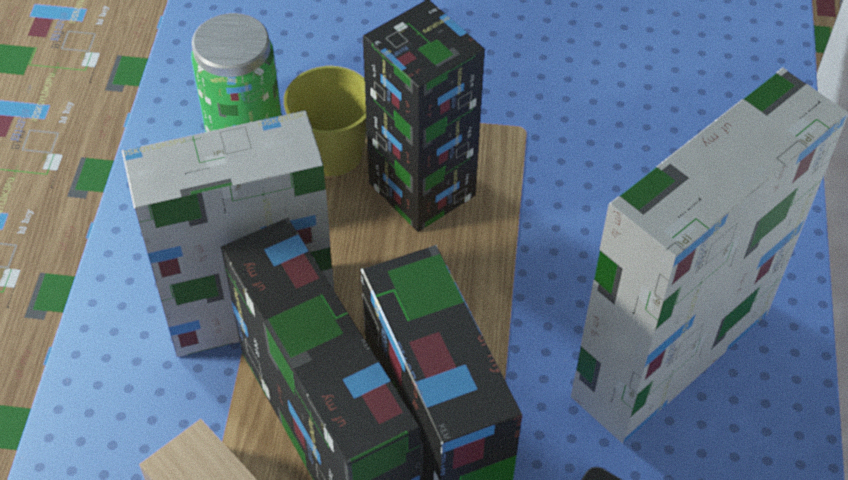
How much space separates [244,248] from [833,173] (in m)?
0.825

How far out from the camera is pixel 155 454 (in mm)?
1072

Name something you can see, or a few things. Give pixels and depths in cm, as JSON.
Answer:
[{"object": "box", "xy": [316, 363], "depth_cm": 98.1}]

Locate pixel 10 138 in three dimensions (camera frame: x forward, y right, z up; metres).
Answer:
(2.342, -0.733, 0.180)

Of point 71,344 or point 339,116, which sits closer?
point 71,344

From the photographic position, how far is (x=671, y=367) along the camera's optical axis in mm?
1084

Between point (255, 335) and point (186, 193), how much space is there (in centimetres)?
13.6

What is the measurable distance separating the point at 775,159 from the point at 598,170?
1.184ft

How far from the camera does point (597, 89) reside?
4.492 ft

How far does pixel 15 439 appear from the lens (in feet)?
6.552

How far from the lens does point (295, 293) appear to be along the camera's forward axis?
101.7cm

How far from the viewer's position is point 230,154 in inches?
40.50

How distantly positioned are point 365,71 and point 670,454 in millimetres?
423

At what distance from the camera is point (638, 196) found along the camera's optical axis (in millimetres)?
934

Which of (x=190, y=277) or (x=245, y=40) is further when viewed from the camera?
(x=245, y=40)

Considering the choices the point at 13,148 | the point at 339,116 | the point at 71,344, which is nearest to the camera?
the point at 71,344

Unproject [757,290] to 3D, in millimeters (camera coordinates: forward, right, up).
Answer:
(1126, 284, -43)

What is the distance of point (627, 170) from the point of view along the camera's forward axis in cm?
130.7
